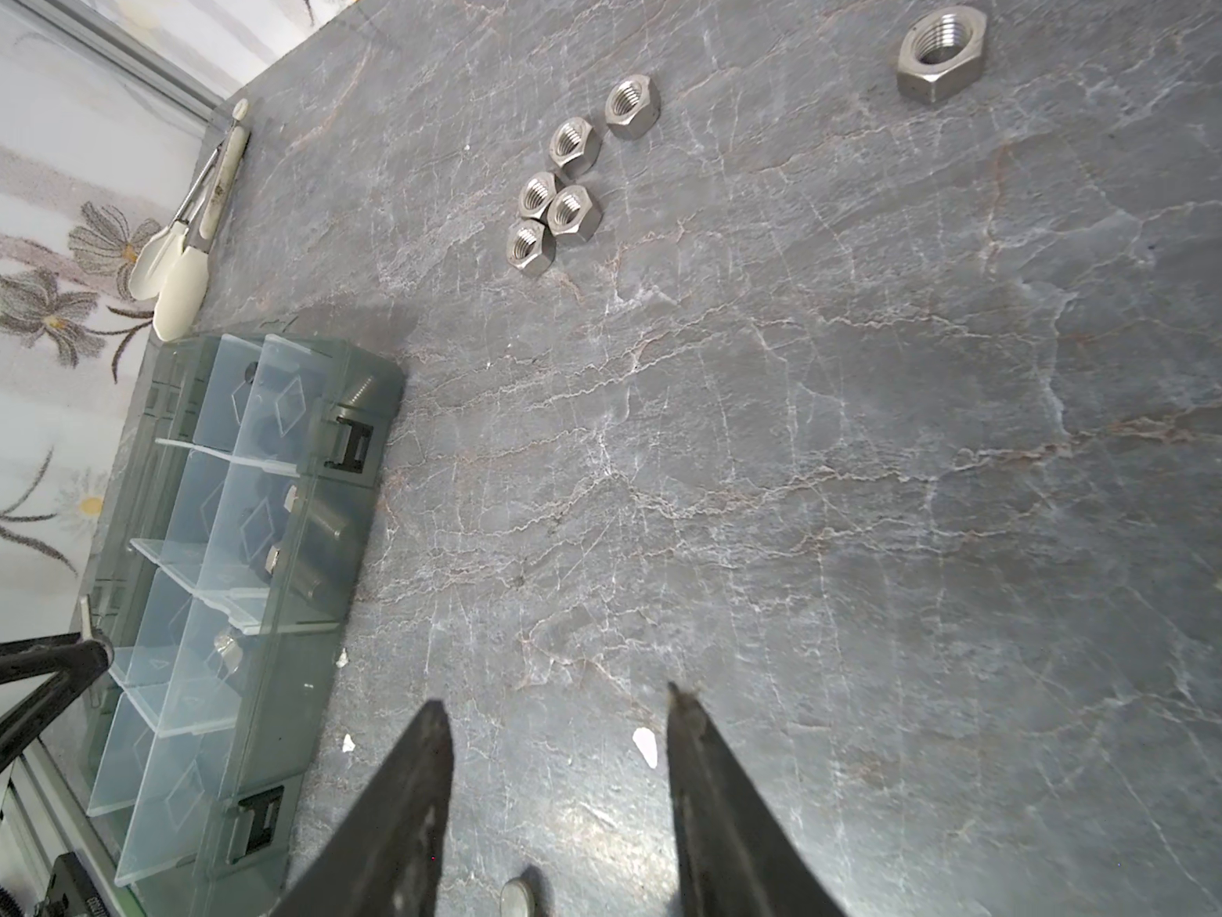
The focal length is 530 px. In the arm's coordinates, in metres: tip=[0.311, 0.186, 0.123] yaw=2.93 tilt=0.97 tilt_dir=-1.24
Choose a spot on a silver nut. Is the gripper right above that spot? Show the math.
Silver nut: at (574, 138)
Where the gripper would land: (748, 673)
Offset right in the picture ≈ -0.055 m
Offset up in the picture ≈ 0.236 m
Picture right, in the arm's axes = (cos(yaw), sin(yaw)) = (cos(2.93), sin(2.93)) = (-0.978, 0.210)
Picture up, in the arm's axes = (-sin(yaw), cos(yaw)) = (-0.210, -0.978)
Move = offset right × picture right + offset up × picture up = -0.055 × (-0.978, 0.210) + 0.236 × (-0.210, -0.978) = (0.004, -0.242) m
Goal = tip + move = (0.311, 0.186) + (0.004, -0.242) = (0.315, -0.056) m
Distance to move = √(0.004² + (-0.242)²) = 0.242 m
Lined up (within 0.02 m)? 0.242 ≥ 0.02, so no
